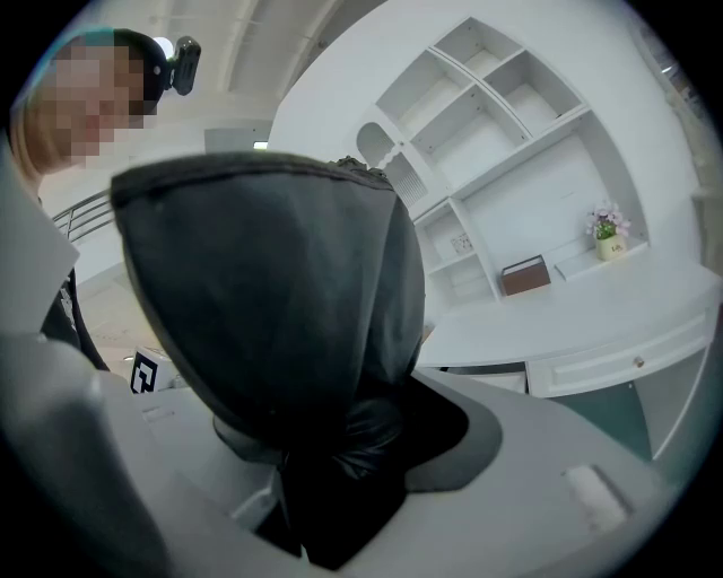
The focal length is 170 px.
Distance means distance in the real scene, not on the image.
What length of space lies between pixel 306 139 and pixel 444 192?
5.049ft

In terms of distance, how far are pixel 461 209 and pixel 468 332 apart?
0.523m

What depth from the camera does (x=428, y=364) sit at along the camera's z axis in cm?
52.4

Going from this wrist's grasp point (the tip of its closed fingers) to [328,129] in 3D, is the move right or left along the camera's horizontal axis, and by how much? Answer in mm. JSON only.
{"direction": "left", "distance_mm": 261}

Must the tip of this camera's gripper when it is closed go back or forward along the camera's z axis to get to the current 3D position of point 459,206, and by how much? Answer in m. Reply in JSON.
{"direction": "forward", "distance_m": 0.548}

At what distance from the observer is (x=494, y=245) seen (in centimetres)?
70.7

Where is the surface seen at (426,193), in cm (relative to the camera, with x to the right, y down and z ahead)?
(28.6, -40.4, 66.4)

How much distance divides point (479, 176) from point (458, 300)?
2.082 feet

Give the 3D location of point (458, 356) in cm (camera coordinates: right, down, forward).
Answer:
(30.4, 21.7, 47.2)

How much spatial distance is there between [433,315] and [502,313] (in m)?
0.557

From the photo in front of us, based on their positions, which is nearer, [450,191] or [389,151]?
[450,191]

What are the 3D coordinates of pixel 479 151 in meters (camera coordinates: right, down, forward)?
(0.561, -0.637, 0.586)

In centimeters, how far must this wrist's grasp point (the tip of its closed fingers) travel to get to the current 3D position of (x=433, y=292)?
80.2

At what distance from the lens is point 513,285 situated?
1.918 ft

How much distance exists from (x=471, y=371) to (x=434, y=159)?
40.48 inches

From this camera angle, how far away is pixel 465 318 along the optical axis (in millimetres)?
661

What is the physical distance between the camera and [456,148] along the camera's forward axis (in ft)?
2.121

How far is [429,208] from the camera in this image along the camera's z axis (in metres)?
0.666

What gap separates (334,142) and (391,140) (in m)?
0.754

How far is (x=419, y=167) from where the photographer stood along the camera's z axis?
62.1cm

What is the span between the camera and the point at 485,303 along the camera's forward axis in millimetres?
682

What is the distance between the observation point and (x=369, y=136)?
0.707m

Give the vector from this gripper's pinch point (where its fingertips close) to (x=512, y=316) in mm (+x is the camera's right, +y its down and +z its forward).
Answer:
(529, 50, 366)

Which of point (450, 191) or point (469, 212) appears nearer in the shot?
point (450, 191)
